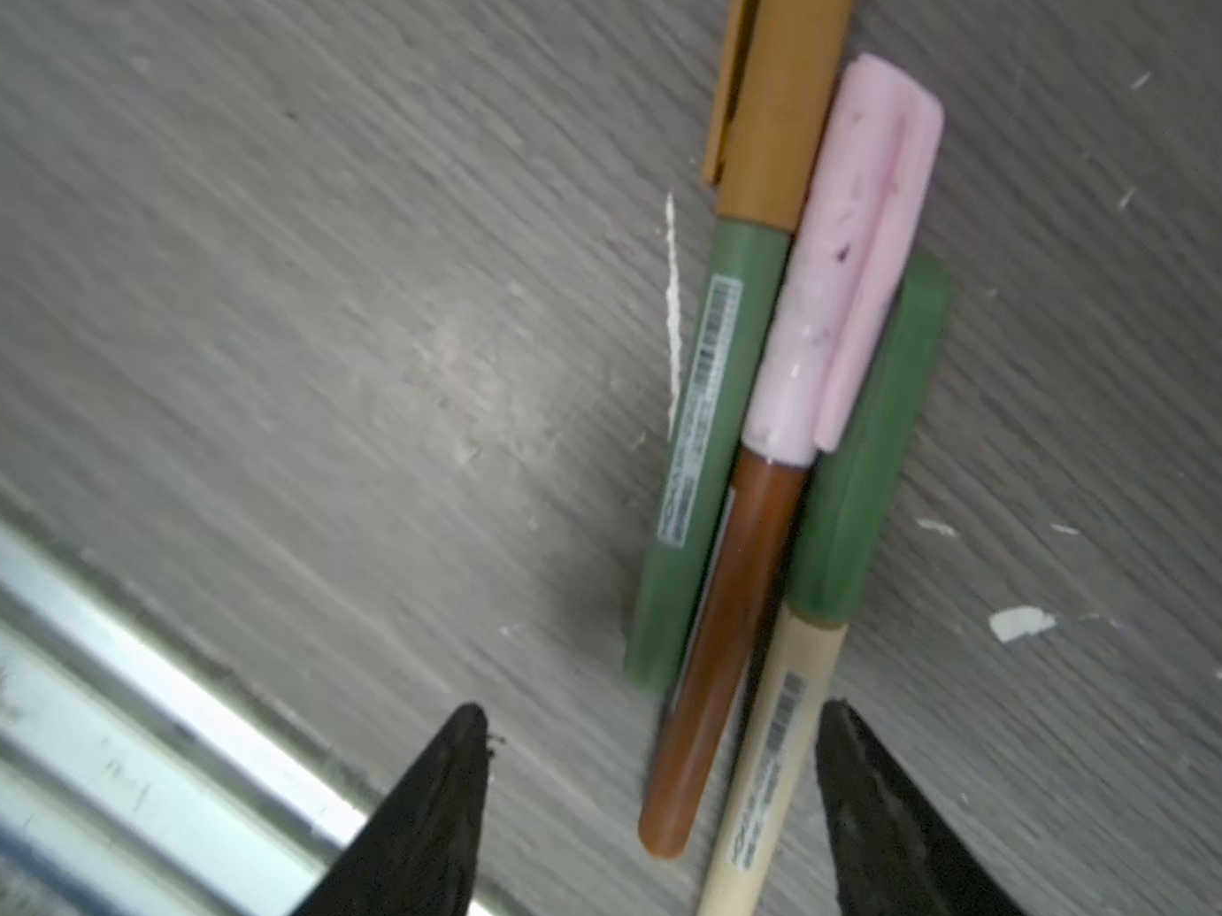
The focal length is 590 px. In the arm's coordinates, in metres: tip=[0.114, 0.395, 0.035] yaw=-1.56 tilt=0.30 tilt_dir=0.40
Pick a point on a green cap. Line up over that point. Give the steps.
Green cap: at (851, 493)
Spot straight below the gripper: (662, 672)
Gap right in the image ~ 0.030 m
Gap up in the image ~ 0.035 m
Image right, in the arm's axes = (cos(yaw), sin(yaw)) = (cos(-1.56), sin(-1.56)) = (0.011, -1.000)
Image up, in the arm's axes = (-sin(yaw), cos(yaw)) = (1.000, 0.011)
Move = gap right * image right + gap up * image up = 0.030 * (0.011, -1.000) + 0.035 * (1.000, 0.011) = (0.035, -0.030) m
Target = tip + move = (0.114, 0.395) + (0.035, -0.030) = (0.149, 0.365) m
Distance to move = sqrt(0.035**2 + (-0.030)**2) = 0.046 m
Lined up before moving (within 0.02 m)? 0.046 >= 0.02, so no
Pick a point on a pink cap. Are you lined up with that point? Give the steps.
Pink cap: at (887, 117)
Spot straight below the gripper: (662, 672)
Gap right in the image ~ 0.032 m
Gap up in the image ~ 0.088 m
Image right, in the arm's axes = (cos(yaw), sin(yaw)) = (cos(-1.56), sin(-1.56)) = (0.011, -1.000)
Image up, in the arm's axes = (-sin(yaw), cos(yaw)) = (1.000, 0.011)
Move = gap right * image right + gap up * image up = 0.032 * (0.011, -1.000) + 0.088 * (1.000, 0.011) = (0.088, -0.031) m
Target = tip + move = (0.114, 0.395) + (0.088, -0.031) = (0.202, 0.364) m
Distance to move = sqrt(0.088**2 + (-0.031)**2) = 0.093 m
Lined up (within 0.02 m)? 0.093 >= 0.02, so no
